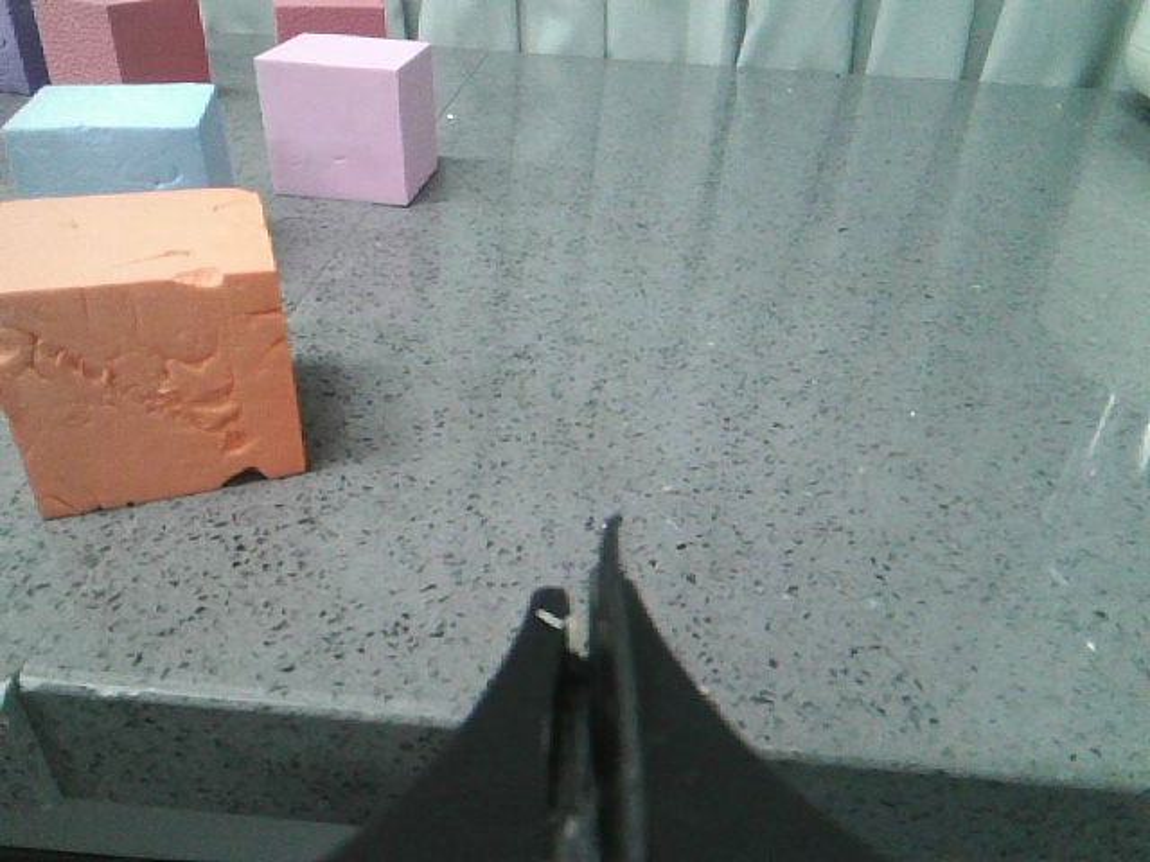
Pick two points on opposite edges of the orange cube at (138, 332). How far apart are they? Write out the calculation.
Physical size: about 8.1 cm
Edge pixels: (118, 193), (162, 496)
Size in the image = sqrt((162 - 118)^2 + (496 - 193)^2) = 306 px
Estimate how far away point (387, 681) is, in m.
0.180
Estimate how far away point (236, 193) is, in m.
0.246
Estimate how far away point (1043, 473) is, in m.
0.253
